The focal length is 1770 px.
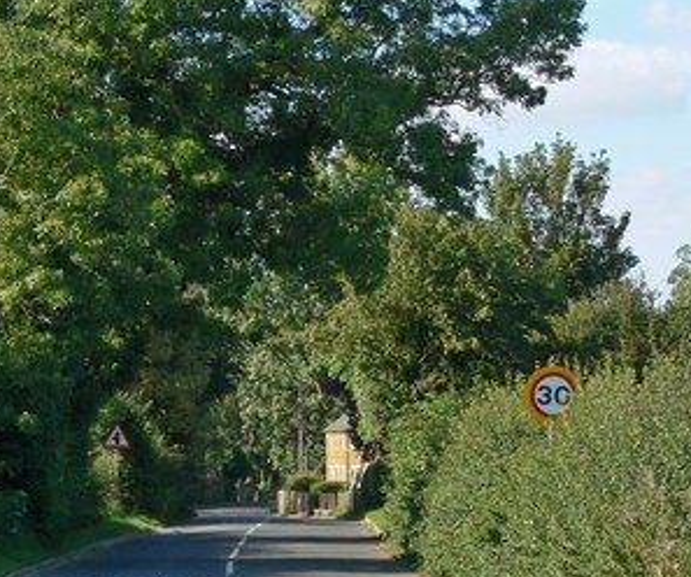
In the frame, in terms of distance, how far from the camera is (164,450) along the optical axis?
221ft

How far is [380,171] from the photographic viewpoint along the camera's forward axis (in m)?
36.8

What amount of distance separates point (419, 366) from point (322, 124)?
9.41 meters

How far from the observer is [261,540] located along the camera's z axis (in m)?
47.7

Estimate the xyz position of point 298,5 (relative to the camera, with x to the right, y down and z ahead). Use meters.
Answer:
(-0.97, -5.84, 36.85)

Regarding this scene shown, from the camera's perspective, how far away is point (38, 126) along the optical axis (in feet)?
104

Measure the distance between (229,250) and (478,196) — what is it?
21.0 feet

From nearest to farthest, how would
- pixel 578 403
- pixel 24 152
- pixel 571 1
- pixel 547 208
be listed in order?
pixel 578 403
pixel 24 152
pixel 571 1
pixel 547 208

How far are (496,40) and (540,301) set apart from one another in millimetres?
9962

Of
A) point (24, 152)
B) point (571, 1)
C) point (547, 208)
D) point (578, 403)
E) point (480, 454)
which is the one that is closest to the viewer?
point (578, 403)

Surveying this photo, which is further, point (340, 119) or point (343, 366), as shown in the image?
point (343, 366)

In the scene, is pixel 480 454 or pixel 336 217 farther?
pixel 336 217

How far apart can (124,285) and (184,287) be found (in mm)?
4813

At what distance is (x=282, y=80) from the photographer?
36.9 m

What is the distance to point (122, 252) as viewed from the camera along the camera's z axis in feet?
105

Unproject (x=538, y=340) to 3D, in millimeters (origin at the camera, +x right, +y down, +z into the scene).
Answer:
(4969, 1360, 46168)

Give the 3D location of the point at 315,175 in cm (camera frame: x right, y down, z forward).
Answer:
(-66, -243, 3825)

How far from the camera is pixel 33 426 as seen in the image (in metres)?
33.1

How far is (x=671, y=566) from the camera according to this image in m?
16.3

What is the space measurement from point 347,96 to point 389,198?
288cm

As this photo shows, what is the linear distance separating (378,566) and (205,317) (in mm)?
8451

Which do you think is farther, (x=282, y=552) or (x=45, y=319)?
(x=282, y=552)

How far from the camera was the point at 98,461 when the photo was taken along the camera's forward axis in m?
56.9
